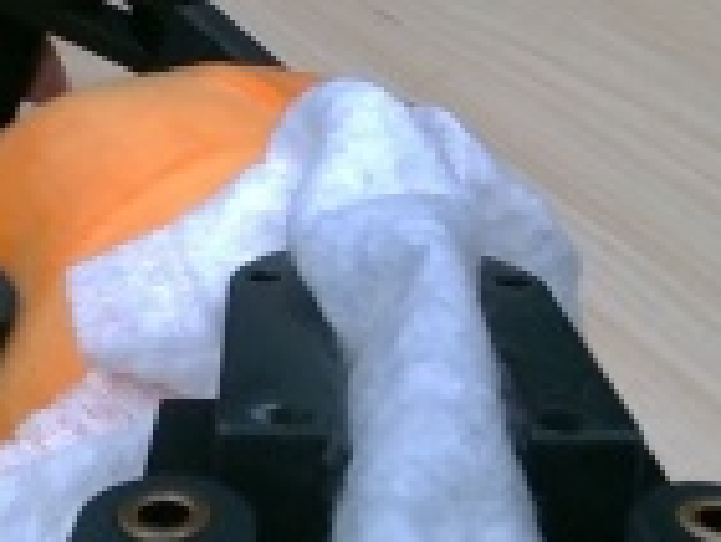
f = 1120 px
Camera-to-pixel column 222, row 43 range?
Approximately 7.6 inches.
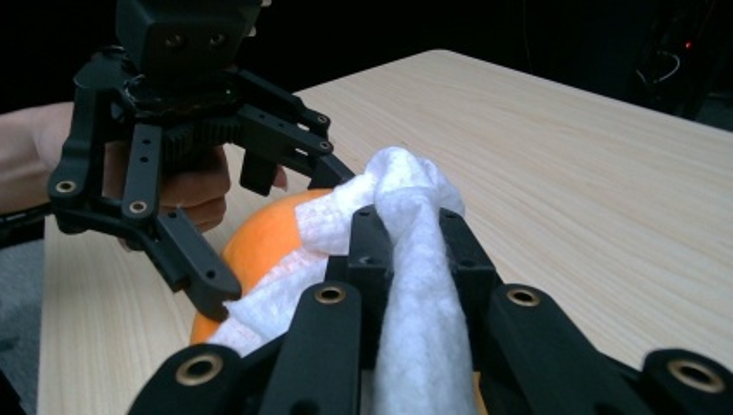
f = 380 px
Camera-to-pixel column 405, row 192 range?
Approximately 4.1 inches.
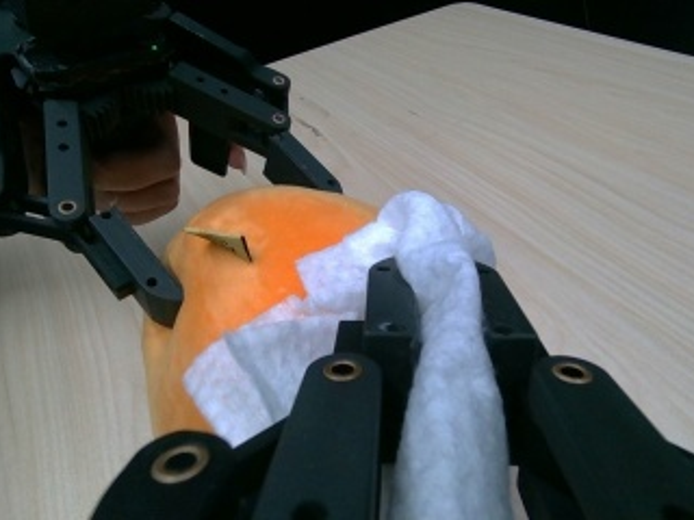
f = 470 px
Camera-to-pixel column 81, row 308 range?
Approximately 11.5 inches.
